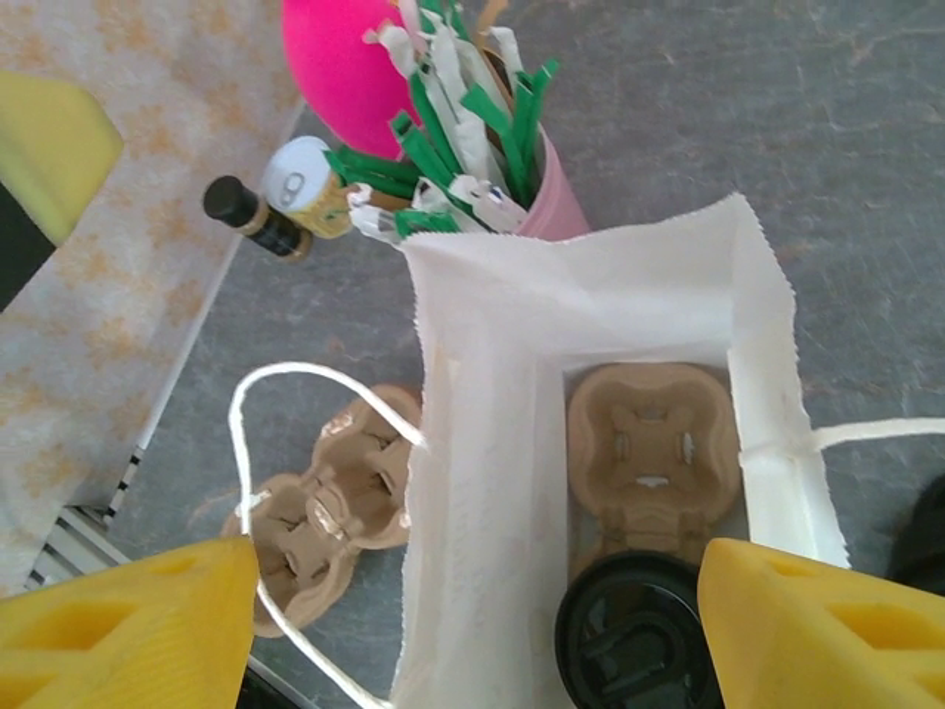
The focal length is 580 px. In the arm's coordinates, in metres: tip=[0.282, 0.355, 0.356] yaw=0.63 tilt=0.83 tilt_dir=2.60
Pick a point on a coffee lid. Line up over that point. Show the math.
Coffee lid: pixel (635, 653)
Where the gripper would land: (665, 536)
Offset right in the picture ≈ -0.009 m
Offset up in the picture ≈ -0.050 m
Picture right, in the arm's axes = (cos(yaw), sin(yaw)) = (cos(0.63), sin(0.63)) = (0.808, 0.589)
Picture up, in the arm's axes = (-sin(yaw), cos(yaw)) = (-0.589, 0.808)
Move = offset right · picture right + offset up · picture up = -0.009 · (0.808, 0.589) + (-0.050) · (-0.589, 0.808) = (0.022, -0.046) m
New position = tip + move = (0.282, 0.355) + (0.022, -0.046) = (0.304, 0.309) m
Distance to move = √(0.022² + (-0.046)²) = 0.051 m
Already lined up (within 0.02 m)? 0.051 ≥ 0.02, so no
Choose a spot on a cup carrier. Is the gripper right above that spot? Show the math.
Cup carrier: pixel (650, 443)
Where the gripper would land: (665, 536)
Offset right in the picture ≈ -0.008 m
Offset up in the picture ≈ 0.062 m
Picture right, in the arm's axes = (cos(yaw), sin(yaw)) = (cos(0.63), sin(0.63)) = (0.808, 0.589)
Picture up, in the arm's axes = (-sin(yaw), cos(yaw)) = (-0.589, 0.808)
Move = offset right · picture right + offset up · picture up = -0.008 · (0.808, 0.589) + 0.062 · (-0.589, 0.808) = (-0.043, 0.045) m
New position = tip + move = (0.282, 0.355) + (-0.043, 0.045) = (0.239, 0.400) m
Distance to move = √((-0.043)² + 0.045²) = 0.062 m
Lined up (within 0.02 m)? 0.062 ≥ 0.02, so no
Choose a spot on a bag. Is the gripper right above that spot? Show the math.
Bag: pixel (488, 488)
Where the gripper would land: (665, 536)
Offset right in the picture ≈ -0.068 m
Offset up in the picture ≈ 0.024 m
Picture right, in the arm's axes = (cos(yaw), sin(yaw)) = (cos(0.63), sin(0.63)) = (0.808, 0.589)
Picture up, in the arm's axes = (-sin(yaw), cos(yaw)) = (-0.589, 0.808)
Move = offset right · picture right + offset up · picture up = -0.068 · (0.808, 0.589) + 0.024 · (-0.589, 0.808) = (-0.069, -0.021) m
New position = tip + move = (0.282, 0.355) + (-0.069, -0.021) = (0.213, 0.334) m
Distance to move = √((-0.069)² + (-0.021)²) = 0.072 m
Lined up (within 0.02 m)? 0.072 ≥ 0.02, so no
